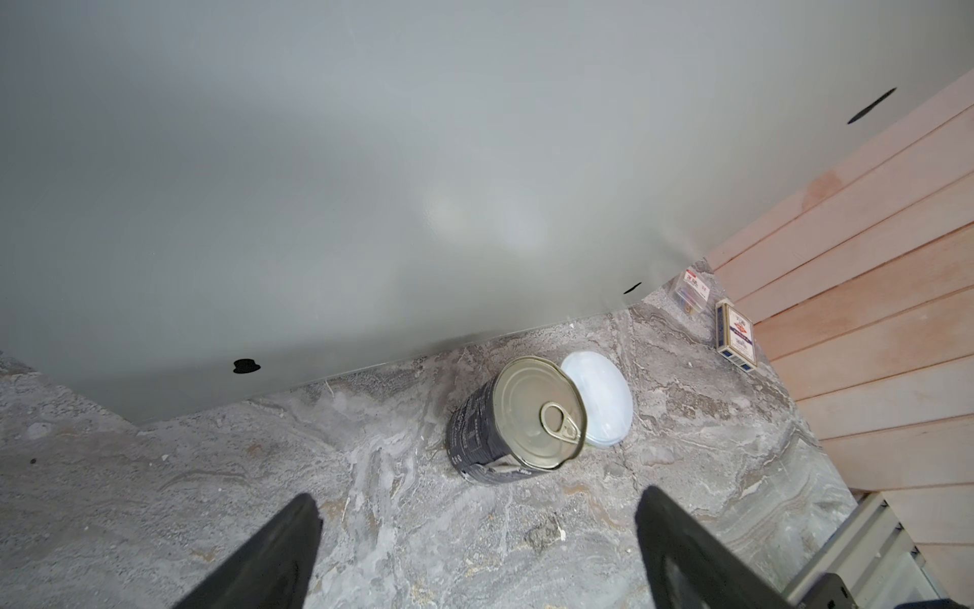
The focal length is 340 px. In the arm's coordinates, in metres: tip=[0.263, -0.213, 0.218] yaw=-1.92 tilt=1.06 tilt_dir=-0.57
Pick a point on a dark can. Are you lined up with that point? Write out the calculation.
Dark can: at (506, 421)
Spot straight below the gripper: (375, 530)
Gap right in the image ≈ 0.061 m
Gap up in the image ≈ 0.054 m
Image right, in the arm's axes = (cos(yaw), sin(yaw)) = (cos(-1.92), sin(-1.92)) = (-0.342, -0.940)
Image up, in the arm's axes = (-sin(yaw), cos(yaw)) = (0.940, -0.342)
Move = gap right * image right + gap up * image up = 0.061 * (-0.342, -0.940) + 0.054 * (0.940, -0.342) = (0.030, -0.076) m
New position = tip + move = (0.263, -0.213) + (0.030, -0.076) = (0.293, -0.289) m
Distance to move = sqrt(0.030^2 + (-0.076)^2) = 0.082 m
Lined up (within 0.02 m)? 0.082 >= 0.02, so no
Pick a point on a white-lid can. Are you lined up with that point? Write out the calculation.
White-lid can: at (606, 401)
Spot straight below the gripper: (375, 530)
Gap right in the image ≈ 0.164 m
Gap up in the image ≈ 0.083 m
Image right, in the arm's axes = (cos(yaw), sin(yaw)) = (cos(-1.92), sin(-1.92)) = (-0.342, -0.940)
Image up, in the arm's axes = (-sin(yaw), cos(yaw)) = (0.940, -0.342)
Move = gap right * image right + gap up * image up = 0.164 * (-0.342, -0.940) + 0.083 * (0.940, -0.342) = (0.022, -0.183) m
New position = tip + move = (0.263, -0.213) + (0.022, -0.183) = (0.285, -0.396) m
Distance to move = sqrt(0.022^2 + (-0.183)^2) = 0.184 m
Lined up (within 0.02 m)? 0.184 >= 0.02, so no
